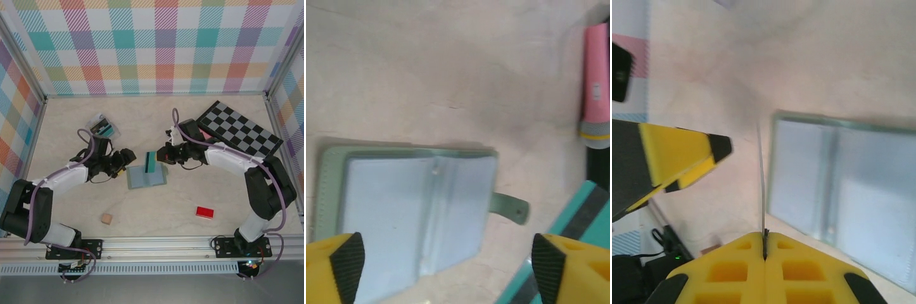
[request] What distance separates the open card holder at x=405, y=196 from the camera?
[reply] 16.1 cm
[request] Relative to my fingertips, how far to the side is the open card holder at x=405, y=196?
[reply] 2.7 cm left
